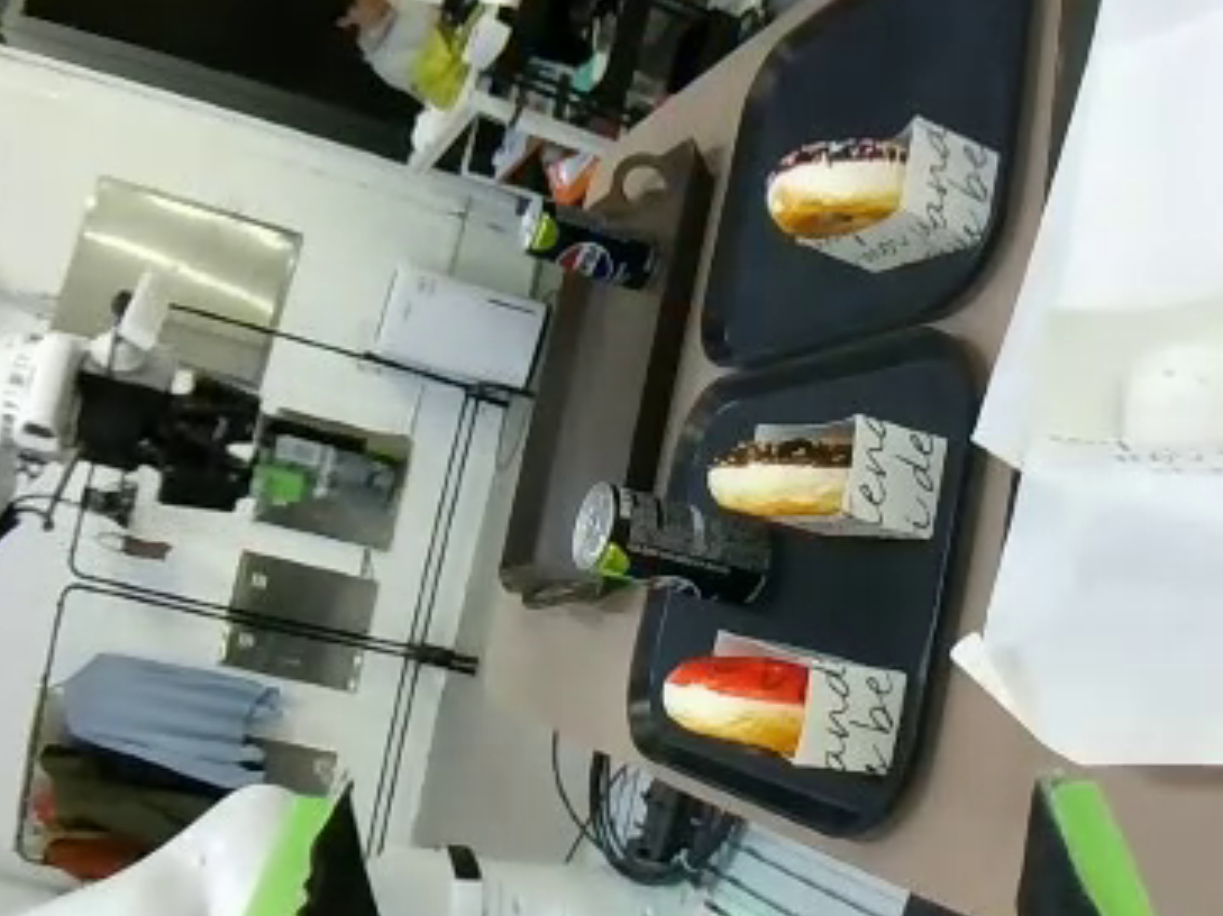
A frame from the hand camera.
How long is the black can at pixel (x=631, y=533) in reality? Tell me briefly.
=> close to 11.9 centimetres
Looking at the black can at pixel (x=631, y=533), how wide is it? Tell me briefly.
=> Best guess: 5.1 centimetres.
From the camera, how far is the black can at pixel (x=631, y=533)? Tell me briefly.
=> About 68.6 centimetres from the camera.
